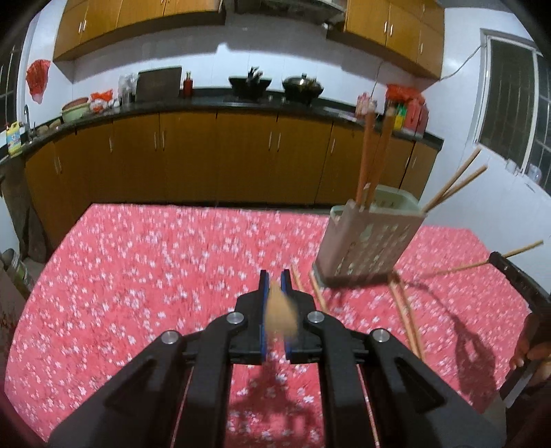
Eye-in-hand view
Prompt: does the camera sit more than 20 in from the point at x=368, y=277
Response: No

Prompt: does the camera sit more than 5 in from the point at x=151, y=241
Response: Yes

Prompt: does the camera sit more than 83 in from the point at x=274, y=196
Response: No

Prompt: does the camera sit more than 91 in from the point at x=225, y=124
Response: No

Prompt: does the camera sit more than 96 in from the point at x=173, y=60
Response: No

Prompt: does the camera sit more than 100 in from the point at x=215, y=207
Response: No

